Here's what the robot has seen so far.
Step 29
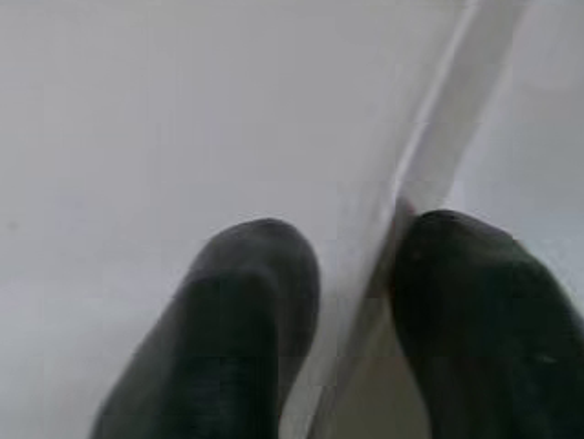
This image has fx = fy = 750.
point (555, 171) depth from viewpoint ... 4 inches
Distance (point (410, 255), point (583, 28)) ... 2 inches
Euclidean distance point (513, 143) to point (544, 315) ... 2 inches
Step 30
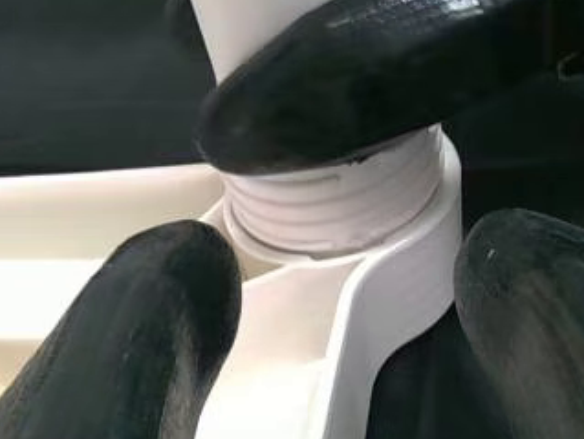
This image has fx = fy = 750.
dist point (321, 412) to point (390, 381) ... 2 inches
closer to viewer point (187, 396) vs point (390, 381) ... point (187, 396)
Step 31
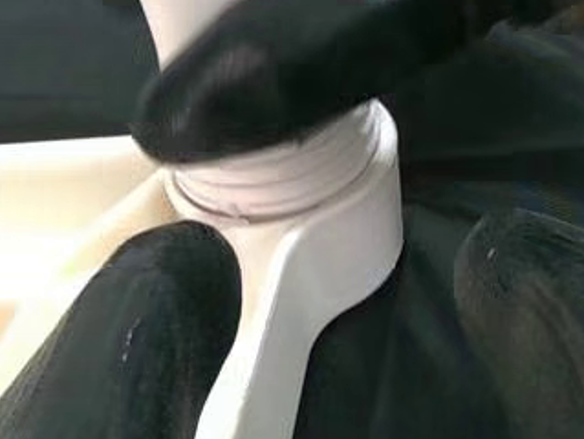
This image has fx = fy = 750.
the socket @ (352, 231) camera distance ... 8 inches
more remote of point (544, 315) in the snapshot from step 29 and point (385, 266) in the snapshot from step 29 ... point (385, 266) in the snapshot from step 29
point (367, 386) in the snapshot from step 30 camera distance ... 6 inches
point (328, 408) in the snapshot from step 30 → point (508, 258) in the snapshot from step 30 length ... 2 inches
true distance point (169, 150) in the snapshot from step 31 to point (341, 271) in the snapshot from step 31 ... 3 inches
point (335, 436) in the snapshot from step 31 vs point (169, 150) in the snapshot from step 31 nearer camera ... point (169, 150) in the snapshot from step 31
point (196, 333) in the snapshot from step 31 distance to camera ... 3 inches
